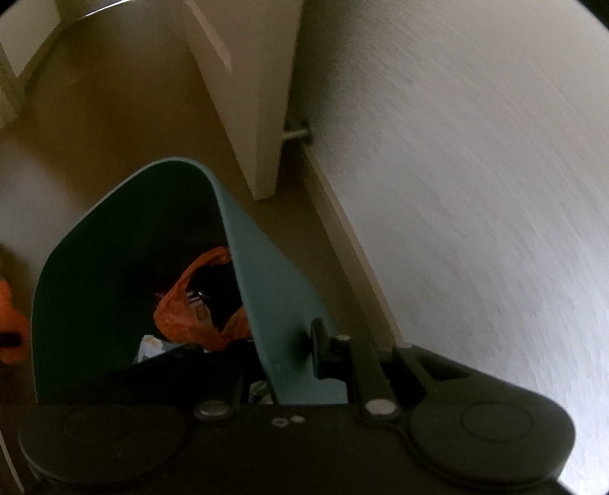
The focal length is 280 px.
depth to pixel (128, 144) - 0.512 m
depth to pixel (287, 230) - 0.502 m
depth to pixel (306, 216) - 0.516 m
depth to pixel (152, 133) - 0.528 m
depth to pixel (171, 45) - 0.641 m
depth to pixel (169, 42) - 0.649 m
